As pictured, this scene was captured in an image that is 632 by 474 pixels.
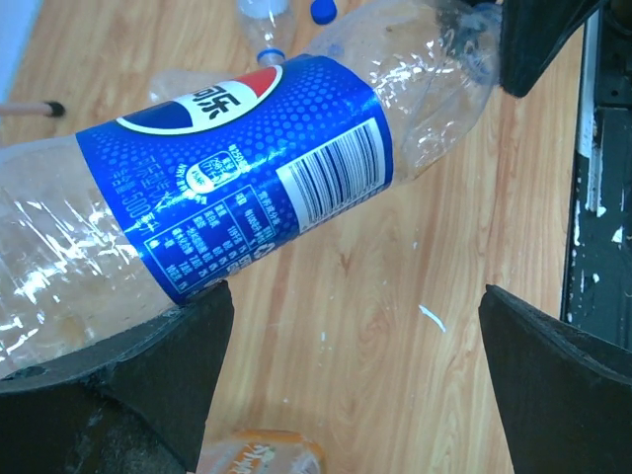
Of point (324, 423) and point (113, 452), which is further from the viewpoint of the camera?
point (324, 423)

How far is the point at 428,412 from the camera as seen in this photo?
1.218ft

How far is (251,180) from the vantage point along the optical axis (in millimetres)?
114

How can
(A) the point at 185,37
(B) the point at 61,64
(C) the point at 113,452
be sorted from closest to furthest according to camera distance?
(C) the point at 113,452 → (A) the point at 185,37 → (B) the point at 61,64

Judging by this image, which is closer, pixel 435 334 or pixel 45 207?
pixel 45 207

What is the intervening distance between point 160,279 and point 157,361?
2.3cm

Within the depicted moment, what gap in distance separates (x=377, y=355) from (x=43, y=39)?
61.4 cm

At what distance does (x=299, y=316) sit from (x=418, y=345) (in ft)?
0.389

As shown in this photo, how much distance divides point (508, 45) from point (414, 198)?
0.277m

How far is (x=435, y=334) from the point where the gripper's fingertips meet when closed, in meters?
0.264

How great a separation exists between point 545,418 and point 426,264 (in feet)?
1.028

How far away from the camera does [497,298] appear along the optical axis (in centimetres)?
12.7

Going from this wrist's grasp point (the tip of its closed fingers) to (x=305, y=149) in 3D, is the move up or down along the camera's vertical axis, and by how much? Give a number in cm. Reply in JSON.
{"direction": "up", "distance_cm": 4.3}

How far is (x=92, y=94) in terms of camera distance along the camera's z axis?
572 mm

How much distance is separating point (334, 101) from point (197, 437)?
4.00 inches

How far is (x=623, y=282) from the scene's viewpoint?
34.7 cm

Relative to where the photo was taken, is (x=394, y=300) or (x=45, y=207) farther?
(x=394, y=300)

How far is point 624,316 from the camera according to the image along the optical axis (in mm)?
340

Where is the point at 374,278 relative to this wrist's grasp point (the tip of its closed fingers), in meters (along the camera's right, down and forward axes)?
(0.043, 0.022, 0.264)

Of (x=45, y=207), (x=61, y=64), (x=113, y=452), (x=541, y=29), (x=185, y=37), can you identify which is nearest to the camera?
(x=113, y=452)

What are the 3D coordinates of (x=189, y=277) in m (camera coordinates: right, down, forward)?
(-0.033, 0.011, 0.115)

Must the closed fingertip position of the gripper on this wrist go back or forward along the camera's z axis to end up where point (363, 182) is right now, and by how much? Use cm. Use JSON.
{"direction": "back", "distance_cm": 1.9}

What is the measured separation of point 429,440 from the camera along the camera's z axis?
366 millimetres

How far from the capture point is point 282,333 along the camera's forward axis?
0.428 m

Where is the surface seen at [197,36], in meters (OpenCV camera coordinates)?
(-0.145, -0.249, 0.546)

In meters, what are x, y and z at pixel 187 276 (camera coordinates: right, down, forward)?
(-0.033, 0.010, 0.114)

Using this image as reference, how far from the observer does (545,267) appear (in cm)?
36.9
